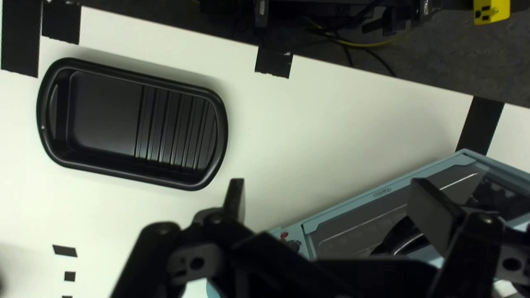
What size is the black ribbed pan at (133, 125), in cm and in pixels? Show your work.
Real size ≈ 26.1 cm
Edge pixels: (37, 105), (225, 148)
Apparent size = sqrt((225 - 37)^2 + (148 - 105)^2) = 193 px
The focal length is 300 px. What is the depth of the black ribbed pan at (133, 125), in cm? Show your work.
Depth = focal length * real size / apparent size = 300 * 26.1 / 193 = 40.6 cm
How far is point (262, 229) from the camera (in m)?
0.49
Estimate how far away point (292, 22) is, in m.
1.13
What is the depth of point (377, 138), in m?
0.45
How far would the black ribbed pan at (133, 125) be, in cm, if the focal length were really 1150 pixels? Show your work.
Depth = focal length * real size / apparent size = 1150 * 26.1 / 193 = 155.5 cm
